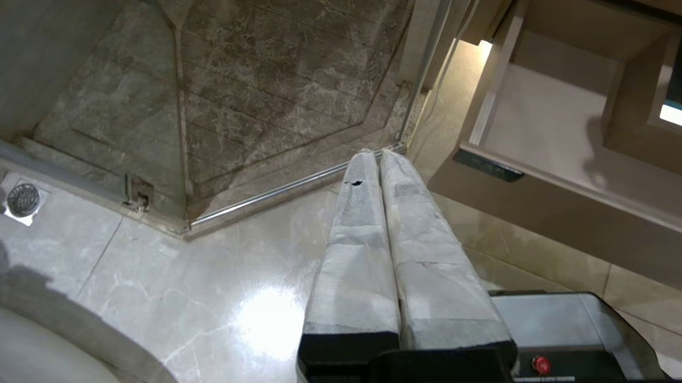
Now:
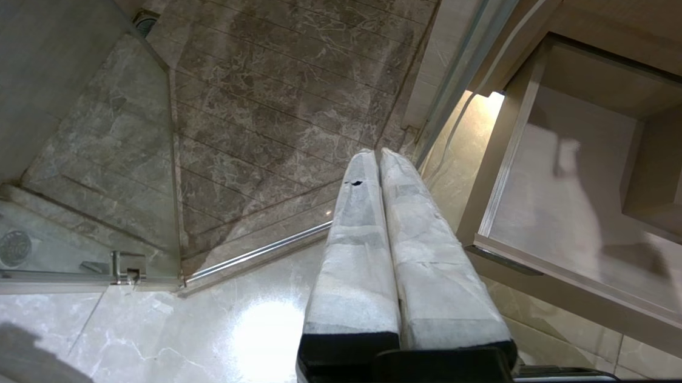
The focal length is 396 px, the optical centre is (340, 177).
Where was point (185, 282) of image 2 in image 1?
[190, 224]
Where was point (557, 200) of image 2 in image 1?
[545, 132]
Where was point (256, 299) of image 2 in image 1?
[258, 244]
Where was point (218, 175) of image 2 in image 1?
[222, 127]
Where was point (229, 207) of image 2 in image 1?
[232, 157]
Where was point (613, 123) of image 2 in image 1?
[598, 61]
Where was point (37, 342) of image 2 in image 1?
[49, 283]
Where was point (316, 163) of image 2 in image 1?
[315, 117]
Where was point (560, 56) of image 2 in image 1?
out of view
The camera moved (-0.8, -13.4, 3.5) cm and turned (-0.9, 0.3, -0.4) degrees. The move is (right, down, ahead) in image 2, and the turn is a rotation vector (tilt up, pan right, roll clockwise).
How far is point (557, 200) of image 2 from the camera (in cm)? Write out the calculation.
Same point in image 1: (545, 132)
Lens distortion: small
Without the rotation = (545, 132) rotated by (0.9, -0.3, 0.4) degrees = (543, 127)
Disparity in y = 127 - 200 = -73 px
Pixels from centre = 127 - 177 = -50 px
Depth = (focal length * move down - pixels from centre * move ahead) / disparity = (396 * (-13.4) - (-50) * 3.5) / (-73) = (-5306.4 - (-175)) / (-73) = -5131.4 / (-73) = 70.3 cm
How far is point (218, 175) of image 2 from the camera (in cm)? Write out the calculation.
Same point in image 1: (222, 127)
Lens distortion: small
Without the rotation = (222, 127) rotated by (0.9, -0.3, 0.4) degrees = (220, 120)
Disparity in y = 120 - 175 = -55 px
Pixels from centre = 120 - 177 = -57 px
Depth = (focal length * move down - pixels from centre * move ahead) / disparity = (396 * (-13.4) - (-57) * 3.5) / (-55) = (-5306.4 - (-199.5)) / (-55) = -5106.9 / (-55) = 92.9 cm
